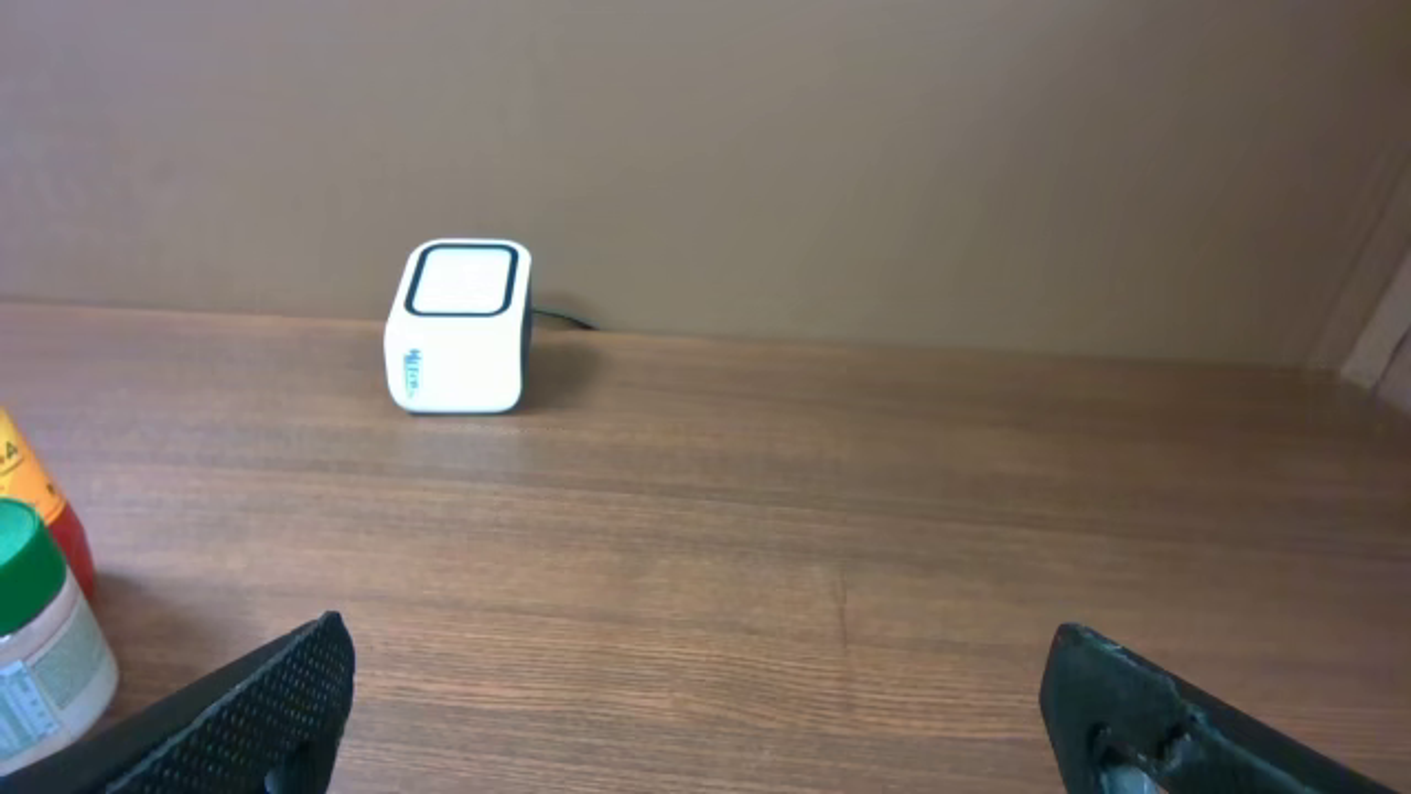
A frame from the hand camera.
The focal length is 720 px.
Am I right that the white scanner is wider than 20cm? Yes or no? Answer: no
